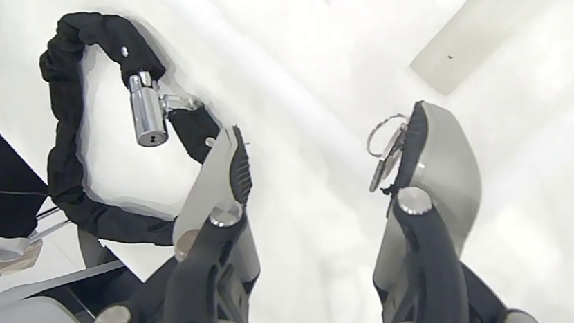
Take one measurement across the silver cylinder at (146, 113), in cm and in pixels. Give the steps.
True span ≈ 5.0 cm
Opposite edges: (138, 73), (154, 146)
Span in the image = √((154 − 138)² + (146 − 73)²) = 75 px
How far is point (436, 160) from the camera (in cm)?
9.7
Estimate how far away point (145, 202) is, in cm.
28.5
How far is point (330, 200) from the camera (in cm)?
21.6
